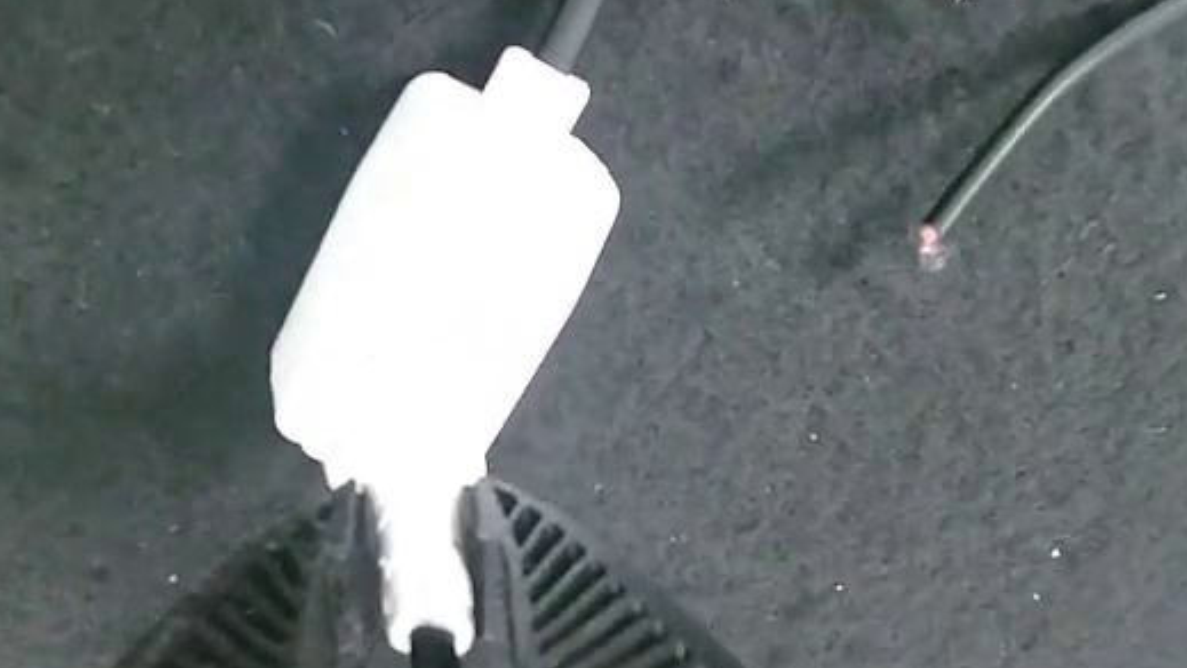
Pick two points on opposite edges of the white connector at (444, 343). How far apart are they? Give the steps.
Real span ≈ 3.4 cm
Opposite edges: (301, 295), (534, 374)
Apparent span = sqrt((534 - 301)^2 + (374 - 295)^2) = 246 px
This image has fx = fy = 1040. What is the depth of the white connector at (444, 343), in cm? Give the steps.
Depth = focal length * real span / apparent span = 1040 * 3.4 / 246 = 14.4 cm
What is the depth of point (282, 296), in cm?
14.3
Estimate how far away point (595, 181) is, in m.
0.140
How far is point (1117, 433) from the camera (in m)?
0.185
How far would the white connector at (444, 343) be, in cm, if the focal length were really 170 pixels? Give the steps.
Depth = focal length * real span / apparent span = 170 * 3.4 / 246 = 2.3 cm
